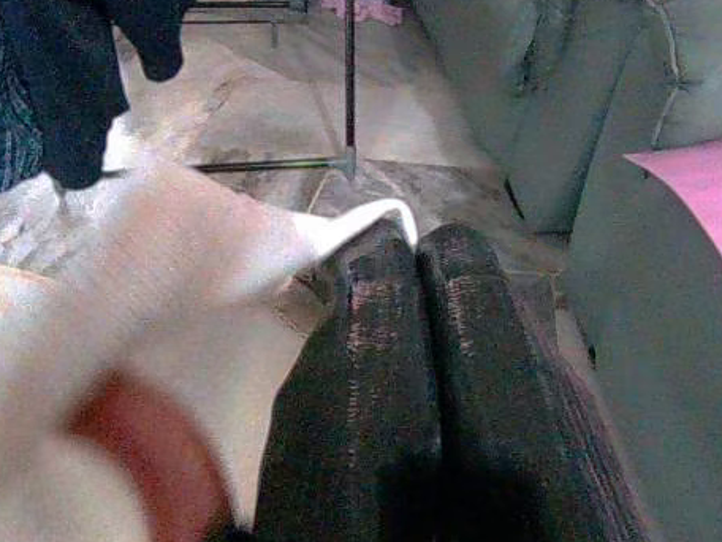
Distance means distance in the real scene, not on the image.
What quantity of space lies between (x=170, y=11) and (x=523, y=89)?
0.60m

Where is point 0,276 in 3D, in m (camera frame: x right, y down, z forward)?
(-0.563, 0.008, 1.000)

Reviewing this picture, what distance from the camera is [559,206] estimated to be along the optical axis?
102.8 cm

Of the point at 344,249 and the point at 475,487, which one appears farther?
the point at 344,249

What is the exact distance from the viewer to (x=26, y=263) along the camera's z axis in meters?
1.02

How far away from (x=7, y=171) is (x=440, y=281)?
0.63 meters

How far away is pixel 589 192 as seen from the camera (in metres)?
0.92

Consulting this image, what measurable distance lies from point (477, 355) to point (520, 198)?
1112 mm

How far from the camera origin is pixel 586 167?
0.94 metres

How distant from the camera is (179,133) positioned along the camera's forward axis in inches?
50.87

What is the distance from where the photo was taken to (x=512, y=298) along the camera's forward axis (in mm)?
71

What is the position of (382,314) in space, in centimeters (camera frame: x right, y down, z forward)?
(0.2, 0.4, 6.5)

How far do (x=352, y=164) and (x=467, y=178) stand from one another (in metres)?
0.23

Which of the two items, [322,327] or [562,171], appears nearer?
[322,327]

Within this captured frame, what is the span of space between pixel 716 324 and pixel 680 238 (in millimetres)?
93

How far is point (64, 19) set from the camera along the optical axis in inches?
22.29

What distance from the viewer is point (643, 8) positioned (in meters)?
0.74

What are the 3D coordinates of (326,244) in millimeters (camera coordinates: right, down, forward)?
(-4, -3, 81)

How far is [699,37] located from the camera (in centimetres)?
69.3

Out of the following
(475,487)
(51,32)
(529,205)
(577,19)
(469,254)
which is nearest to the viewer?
(475,487)

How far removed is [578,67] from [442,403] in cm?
95.9

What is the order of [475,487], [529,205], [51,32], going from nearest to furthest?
[475,487] → [51,32] → [529,205]

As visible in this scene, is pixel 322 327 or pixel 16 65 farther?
pixel 16 65
